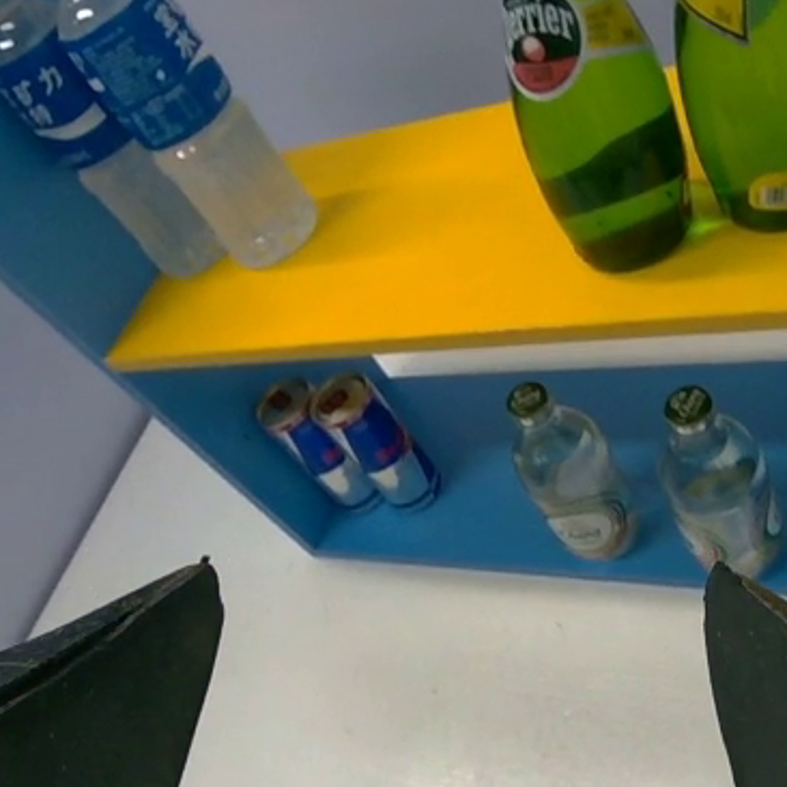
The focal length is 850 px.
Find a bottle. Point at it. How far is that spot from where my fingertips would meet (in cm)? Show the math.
Where the fingertips would meet: at (458, 586), depth ≈ 14.9 cm
Bottle: at (588, 87), depth ≈ 33.1 cm
Forward = object depth − fingertip depth = 33.1 − 14.9 = 18.2 cm
Right of the fingertips ≈ 4.4 cm
Down from the fingertips ≈ -17.4 cm
Straight-line distance = √(forward² + right² + down²) = √(18.2² + 4.4² + (-17.4)²) = 25.6 cm
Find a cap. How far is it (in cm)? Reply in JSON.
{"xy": [689, 409], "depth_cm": 46.4}
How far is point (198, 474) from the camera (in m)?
0.908
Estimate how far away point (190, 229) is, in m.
0.557
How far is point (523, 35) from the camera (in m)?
0.326
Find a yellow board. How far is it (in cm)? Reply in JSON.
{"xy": [439, 250], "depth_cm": 47.6}
